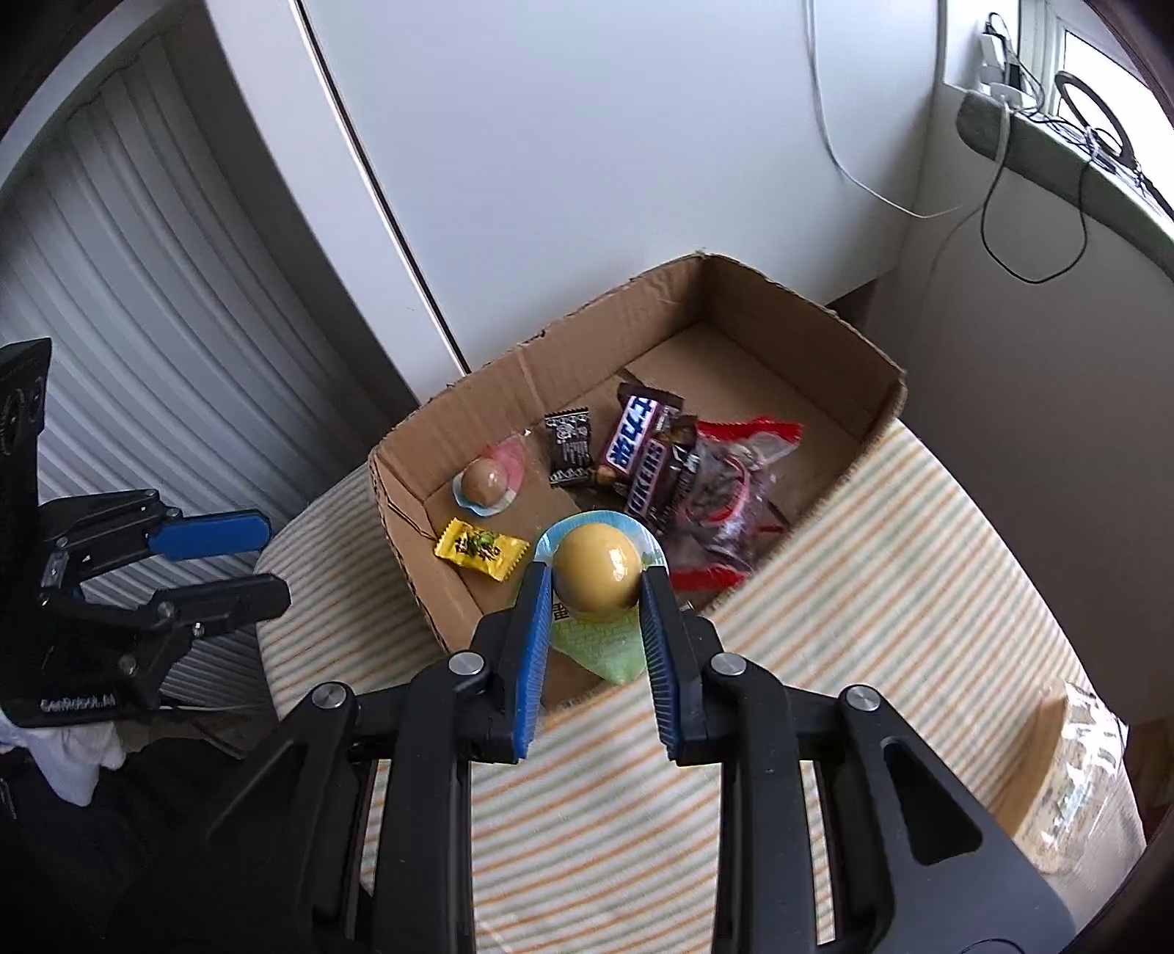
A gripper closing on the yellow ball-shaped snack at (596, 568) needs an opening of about 2cm.
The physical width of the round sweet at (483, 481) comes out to 3cm.
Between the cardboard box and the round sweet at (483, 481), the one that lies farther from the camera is the cardboard box.
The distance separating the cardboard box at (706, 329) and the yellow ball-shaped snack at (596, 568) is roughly 25cm.
